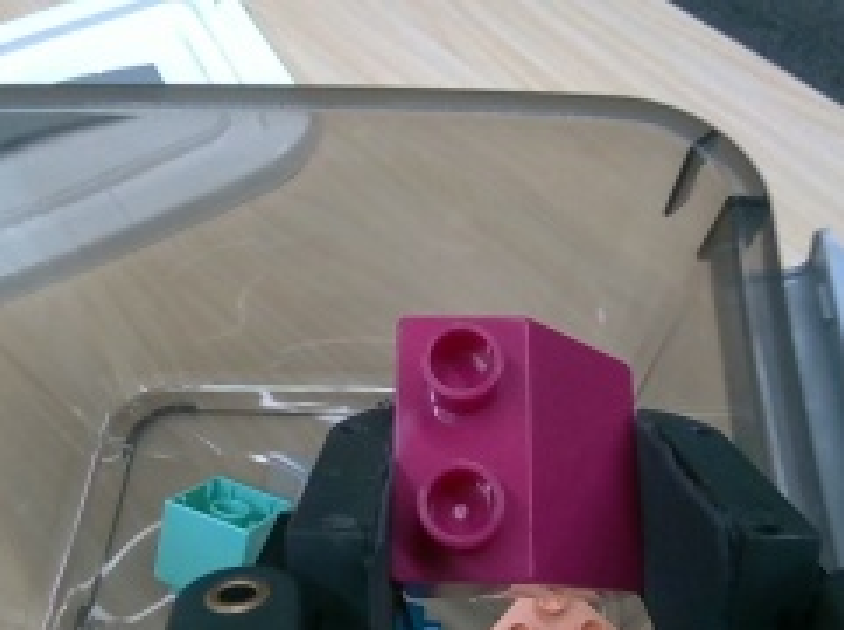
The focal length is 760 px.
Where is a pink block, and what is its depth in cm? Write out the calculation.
Position in the image: (513, 400)
Edge pixels: (516, 320), (516, 582)
Size in the image = 582 - 320 = 262 px
Actual size ~ 3.1 cm
Distance from the camera = focal length * actual size / size in the image = 760 * 3.1 / 262 = 9.0 cm
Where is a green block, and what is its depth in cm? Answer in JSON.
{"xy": [222, 516], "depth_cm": 25.3}
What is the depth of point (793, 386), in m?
0.160
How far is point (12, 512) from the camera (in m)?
0.282
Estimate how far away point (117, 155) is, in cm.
21.5
